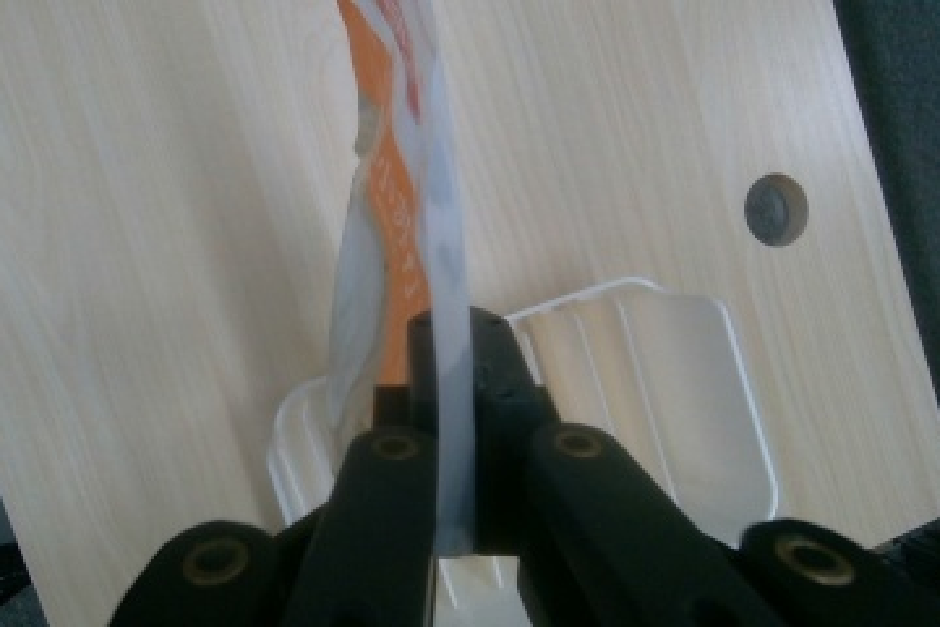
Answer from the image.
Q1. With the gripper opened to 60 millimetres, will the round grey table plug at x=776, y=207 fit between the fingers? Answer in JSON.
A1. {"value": true}

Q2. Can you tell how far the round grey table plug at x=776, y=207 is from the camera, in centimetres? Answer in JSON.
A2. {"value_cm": 38.0}

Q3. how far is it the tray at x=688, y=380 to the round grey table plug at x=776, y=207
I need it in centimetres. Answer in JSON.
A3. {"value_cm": 15.9}

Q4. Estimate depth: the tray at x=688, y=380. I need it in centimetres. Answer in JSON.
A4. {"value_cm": 31.2}

